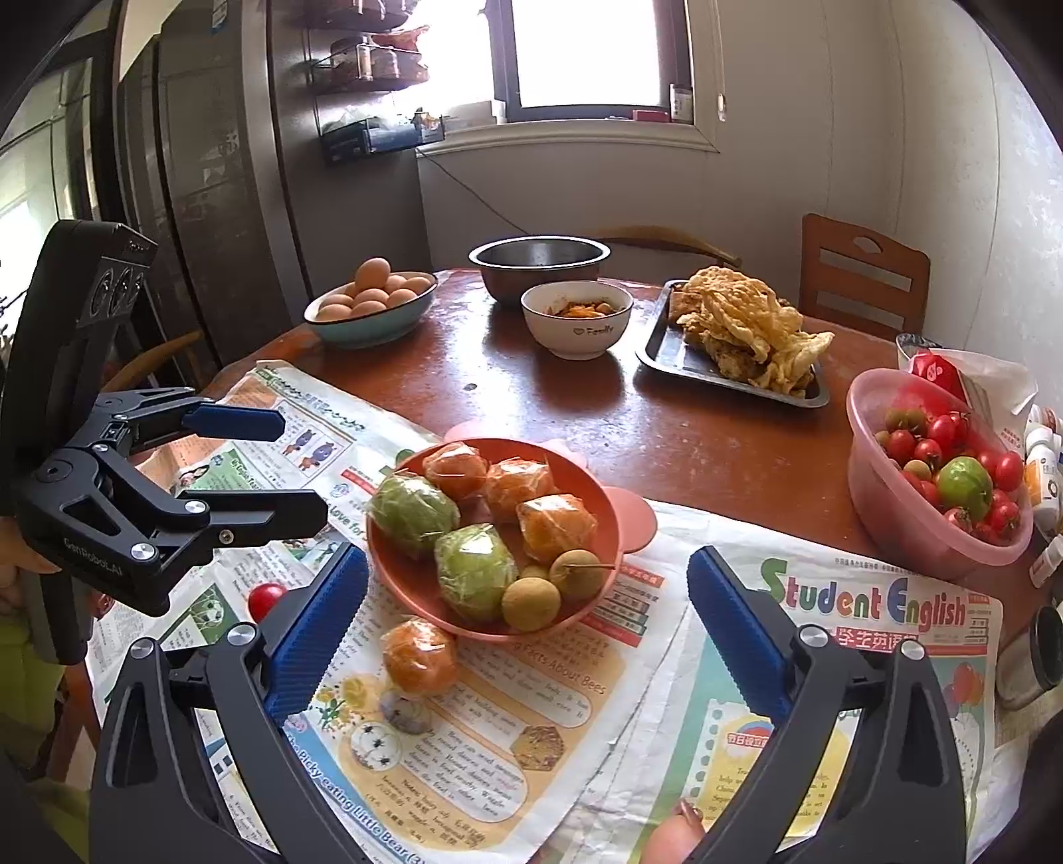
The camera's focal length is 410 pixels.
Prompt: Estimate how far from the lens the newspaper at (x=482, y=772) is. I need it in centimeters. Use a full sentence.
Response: The range from the camera to the newspaper at (x=482, y=772) is 14.1cm.

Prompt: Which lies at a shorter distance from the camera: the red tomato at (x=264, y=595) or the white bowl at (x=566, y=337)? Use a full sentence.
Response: When the red tomato at (x=264, y=595) and the white bowl at (x=566, y=337) are compared by distance to the camera, the closer is the red tomato.

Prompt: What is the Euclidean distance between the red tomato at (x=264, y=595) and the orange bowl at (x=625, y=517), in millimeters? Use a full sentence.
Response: The direct distance between the red tomato at (x=264, y=595) and the orange bowl at (x=625, y=517) works out to 218mm.

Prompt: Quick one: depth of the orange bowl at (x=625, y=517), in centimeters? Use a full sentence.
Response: The estimated depth of the orange bowl at (x=625, y=517) from the camera is 22.5cm.

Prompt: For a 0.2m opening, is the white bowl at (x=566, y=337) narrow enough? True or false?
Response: True.

